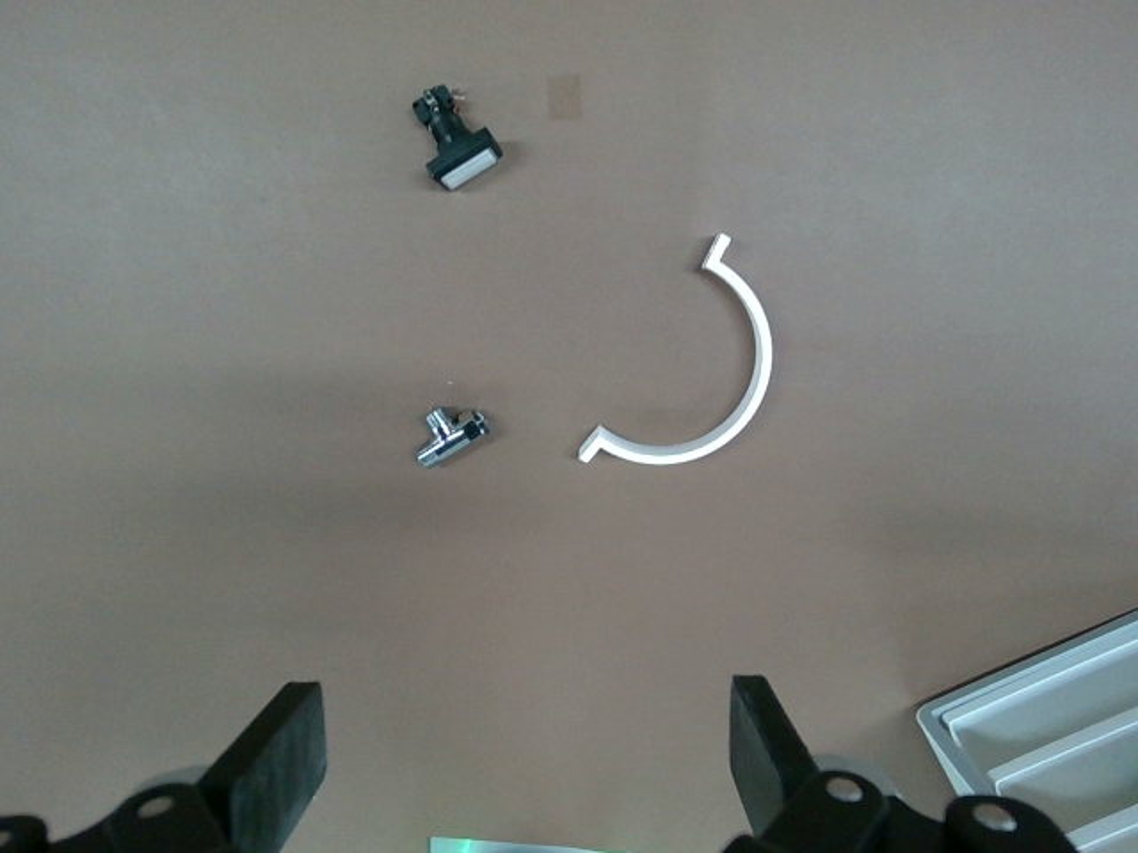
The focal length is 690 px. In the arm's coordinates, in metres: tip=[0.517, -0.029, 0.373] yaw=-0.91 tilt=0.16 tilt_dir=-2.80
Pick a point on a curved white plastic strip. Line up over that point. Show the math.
Curved white plastic strip: at (649, 454)
Where the gripper would land: (585, 396)
Error right in the image: about 0.049 m
Error up in the image: about -0.043 m
Image right, in the arm's axes = (cos(yaw), sin(yaw)) = (cos(-0.91), sin(-0.91)) = (0.614, -0.790)
Image up, in the arm's axes = (-sin(yaw), cos(yaw)) = (0.790, 0.614)
Move = error right * image right + error up * image up = 0.049 * (0.614, -0.790) + (-0.043) * (0.790, 0.614) = (-0.004, -0.065) m
Goal = tip + move = (0.517, -0.029) + (-0.004, -0.065) = (0.513, -0.094) m
Length of the move = sqrt((-0.004)^2 + (-0.065)^2) = 0.065 m
Lined up before the move (within 0.02 m)? 0.065 >= 0.02, so no
